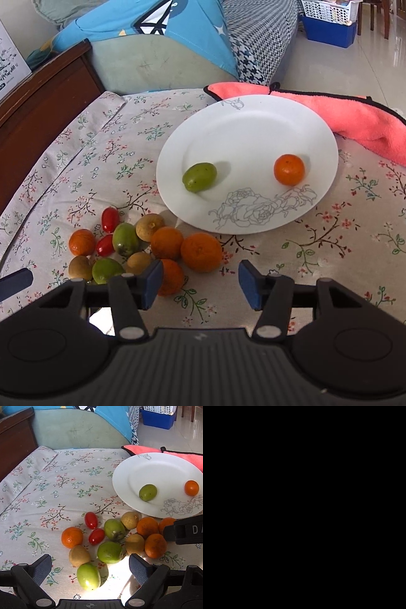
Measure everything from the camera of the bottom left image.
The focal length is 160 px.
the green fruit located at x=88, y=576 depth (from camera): 0.168 m
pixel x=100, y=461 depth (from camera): 0.416 m
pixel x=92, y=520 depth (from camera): 0.239 m
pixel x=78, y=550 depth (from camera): 0.195 m
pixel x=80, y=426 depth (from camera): 0.437 m
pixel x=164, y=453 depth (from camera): 0.354 m
